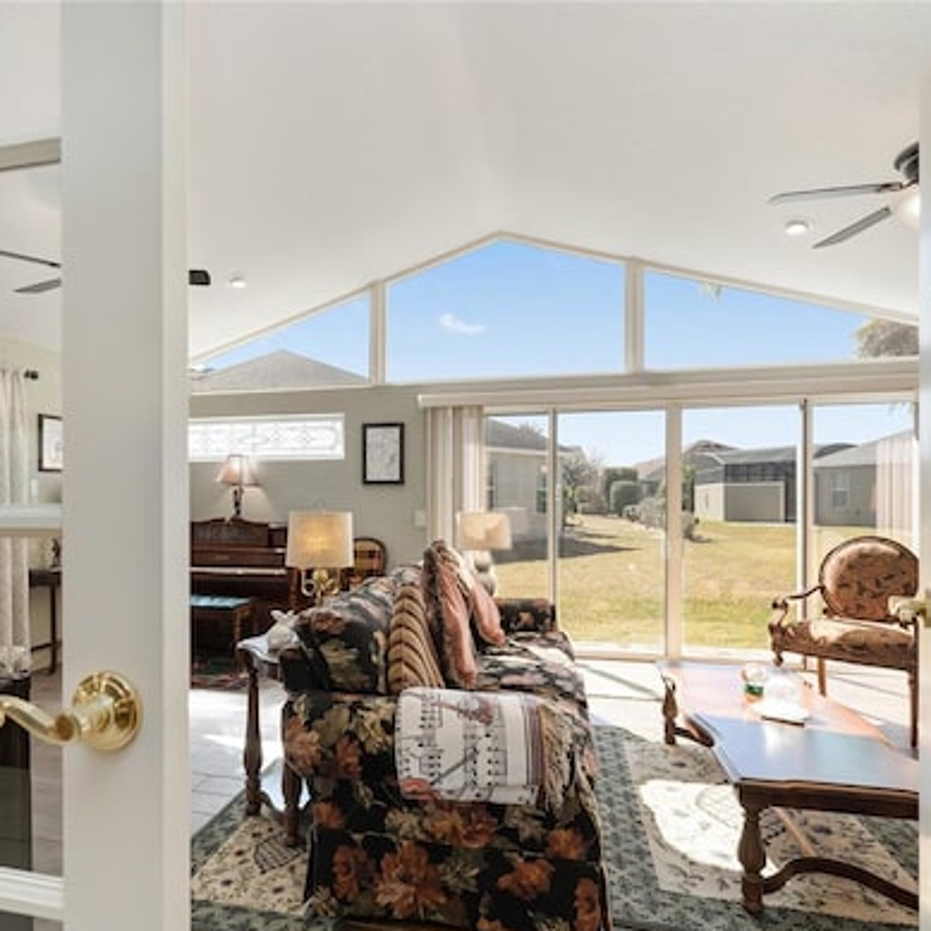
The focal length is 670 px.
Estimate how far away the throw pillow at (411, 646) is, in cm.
210.8
